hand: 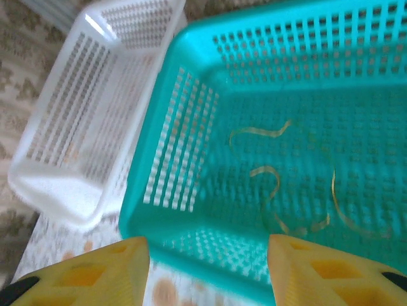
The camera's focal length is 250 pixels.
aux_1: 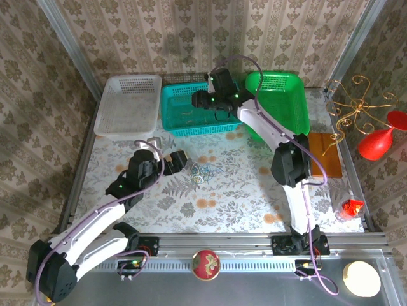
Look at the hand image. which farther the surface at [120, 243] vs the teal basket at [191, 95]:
The teal basket at [191, 95].
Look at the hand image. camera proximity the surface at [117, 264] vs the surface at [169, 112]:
The surface at [117, 264].
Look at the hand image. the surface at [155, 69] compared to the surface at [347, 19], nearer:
The surface at [347, 19].
